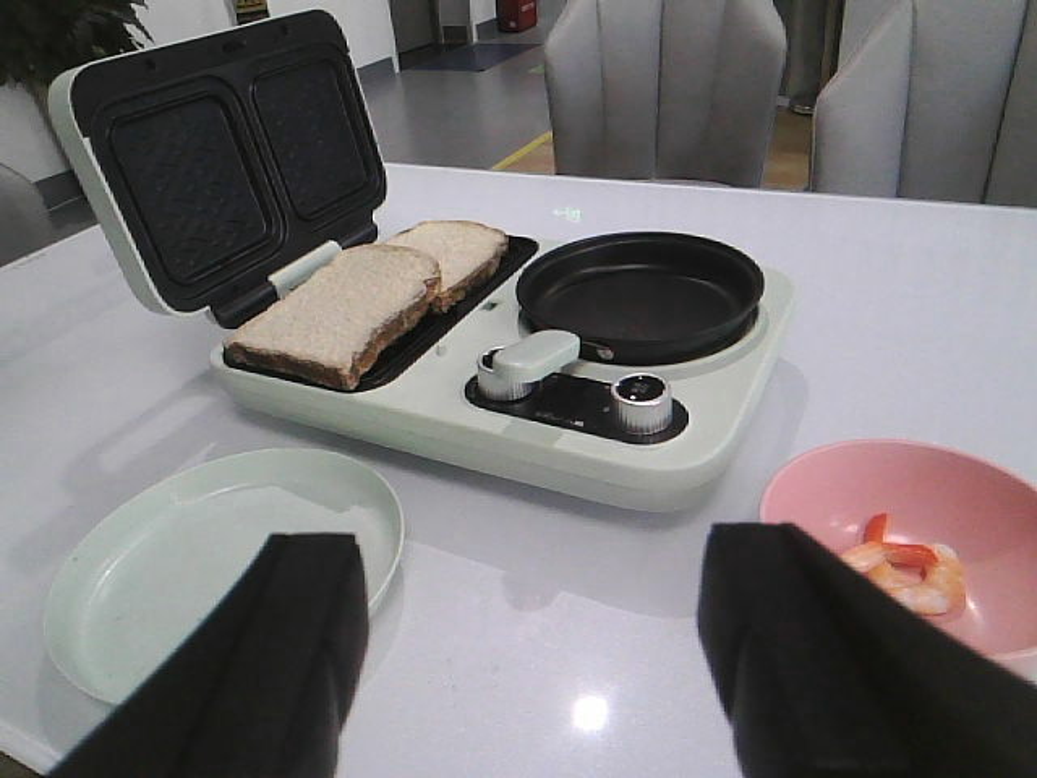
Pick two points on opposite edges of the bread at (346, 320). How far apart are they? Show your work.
True size ~ 13.3 cm
Opposite edges: (277, 372), (430, 259)
Size in pixels = sqrt((430 - 277)**2 + (372 - 259)**2) = 190 px
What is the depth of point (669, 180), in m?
1.799
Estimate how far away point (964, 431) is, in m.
0.496
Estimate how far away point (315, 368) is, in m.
0.481
